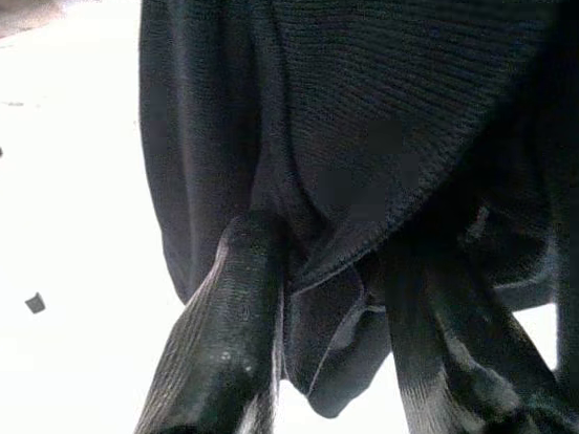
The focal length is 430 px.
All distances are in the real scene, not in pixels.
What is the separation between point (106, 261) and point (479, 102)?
868 mm

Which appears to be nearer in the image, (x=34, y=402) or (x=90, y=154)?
(x=34, y=402)

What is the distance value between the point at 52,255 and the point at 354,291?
874mm

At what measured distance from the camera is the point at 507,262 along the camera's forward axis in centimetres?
8.2

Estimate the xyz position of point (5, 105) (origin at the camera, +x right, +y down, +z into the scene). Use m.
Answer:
(-0.702, -0.277, 1.059)

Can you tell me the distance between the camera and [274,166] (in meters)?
0.096

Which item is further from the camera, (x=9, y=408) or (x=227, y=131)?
(x=9, y=408)

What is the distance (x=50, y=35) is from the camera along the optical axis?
1226 mm

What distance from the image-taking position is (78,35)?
122.9 cm

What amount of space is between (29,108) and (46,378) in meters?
0.681

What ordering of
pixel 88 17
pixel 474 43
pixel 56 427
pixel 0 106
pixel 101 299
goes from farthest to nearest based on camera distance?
pixel 88 17 > pixel 0 106 > pixel 101 299 > pixel 56 427 > pixel 474 43

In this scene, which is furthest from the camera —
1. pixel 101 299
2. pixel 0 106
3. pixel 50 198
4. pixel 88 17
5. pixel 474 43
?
pixel 88 17

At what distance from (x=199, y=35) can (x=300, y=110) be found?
2.9 cm

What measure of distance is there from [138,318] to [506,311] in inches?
30.95

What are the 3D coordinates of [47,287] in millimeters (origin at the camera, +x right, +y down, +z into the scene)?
(-446, 130, 799)

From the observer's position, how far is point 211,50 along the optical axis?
9.2cm

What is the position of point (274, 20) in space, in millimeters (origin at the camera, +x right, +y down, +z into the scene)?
(-3, -38, 80)

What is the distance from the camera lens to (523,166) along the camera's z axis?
0.064 meters

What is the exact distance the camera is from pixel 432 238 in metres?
0.078

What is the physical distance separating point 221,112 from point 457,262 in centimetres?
6.2

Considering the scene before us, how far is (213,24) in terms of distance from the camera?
0.294 ft

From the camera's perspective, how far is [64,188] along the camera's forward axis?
3.029 ft

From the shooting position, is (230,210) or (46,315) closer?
(230,210)
